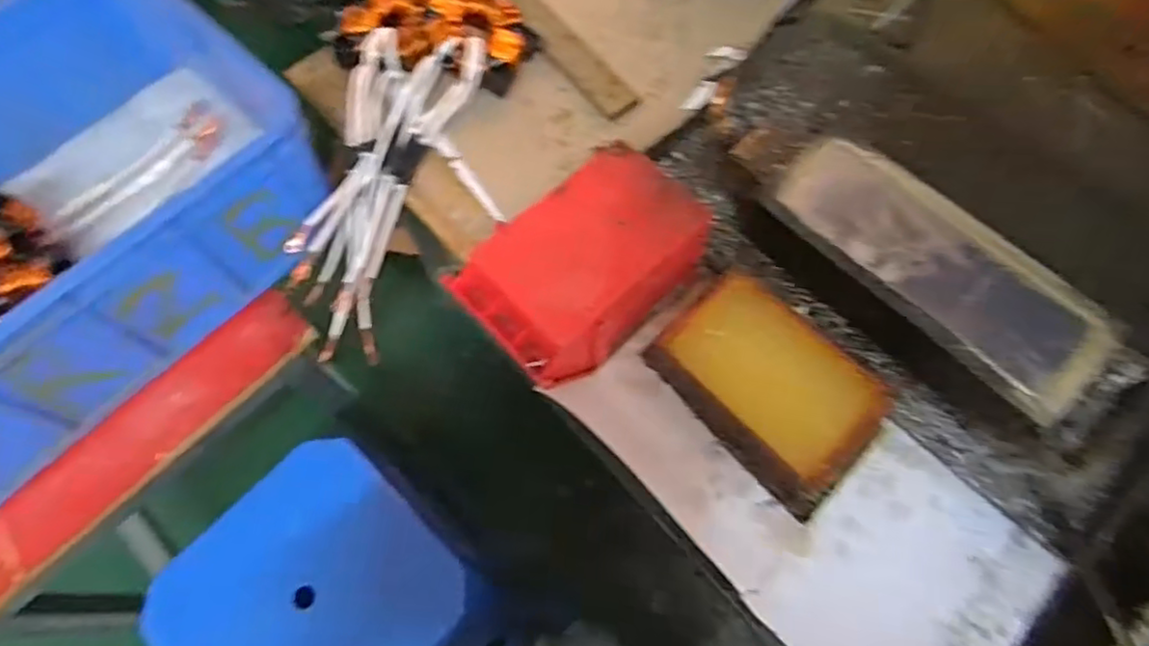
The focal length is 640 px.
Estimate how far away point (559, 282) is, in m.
0.60
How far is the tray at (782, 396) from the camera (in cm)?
64.0
